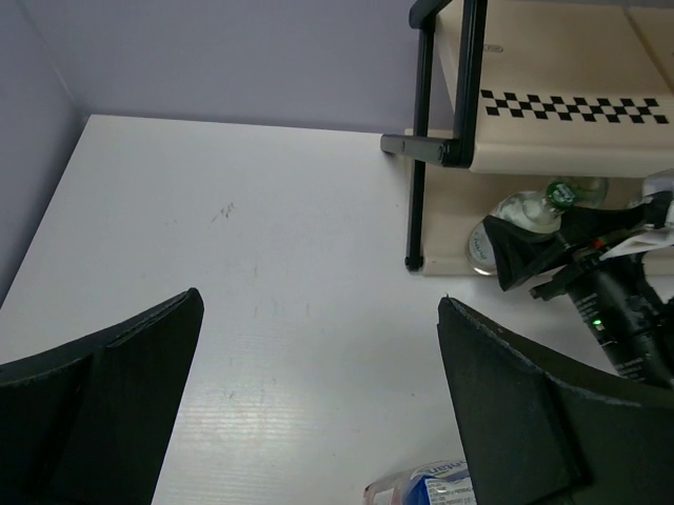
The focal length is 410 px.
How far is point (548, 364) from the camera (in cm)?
8.5
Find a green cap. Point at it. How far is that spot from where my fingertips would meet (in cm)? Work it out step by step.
Where the fingertips would meet: at (319, 304), depth ~ 14.9 cm
Green cap: at (560, 194), depth ~ 36.1 cm
Ahead = object depth - fingertip depth = 36.1 - 14.9 = 21.2 cm
Right of the fingertips ~ 20.5 cm
Down from the fingertips ~ -7.2 cm
Straight-line distance = sqrt(ahead**2 + right**2 + down**2) = sqrt(21.2**2 + 20.5**2 + (-7.2)**2) = 30.4 cm
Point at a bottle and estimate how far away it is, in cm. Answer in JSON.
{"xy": [534, 210], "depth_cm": 38.4}
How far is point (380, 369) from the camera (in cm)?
48.8
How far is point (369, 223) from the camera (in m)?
0.591
